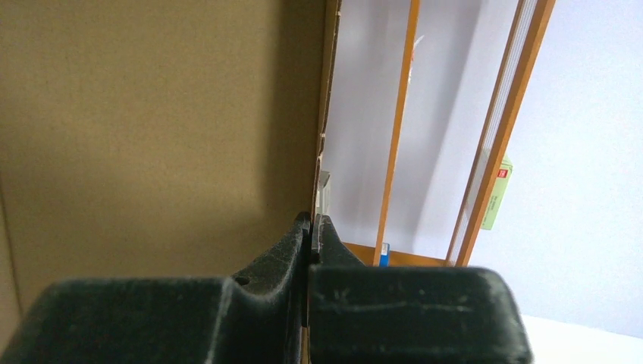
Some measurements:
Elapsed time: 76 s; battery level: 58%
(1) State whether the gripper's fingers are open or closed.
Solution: The gripper looks closed, with its fingers together.
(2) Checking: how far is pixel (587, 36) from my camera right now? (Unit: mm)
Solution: 439 mm
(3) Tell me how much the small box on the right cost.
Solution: I can't tell from the photo how much the small box cost.
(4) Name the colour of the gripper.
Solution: Black
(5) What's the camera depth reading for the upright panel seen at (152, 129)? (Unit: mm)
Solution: 182 mm
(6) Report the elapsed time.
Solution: The elapsed time is 76 s.
